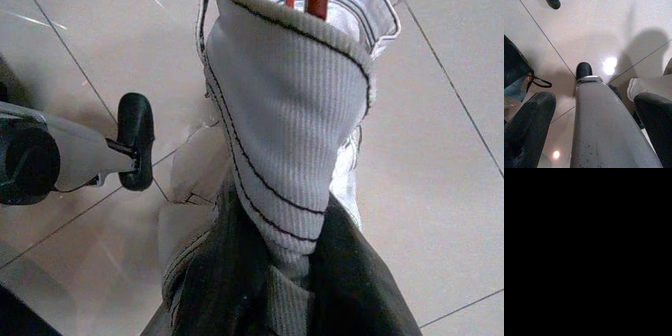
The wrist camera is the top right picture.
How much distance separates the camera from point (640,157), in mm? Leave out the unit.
101
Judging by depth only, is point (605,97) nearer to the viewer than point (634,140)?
No.
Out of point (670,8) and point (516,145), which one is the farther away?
point (670,8)
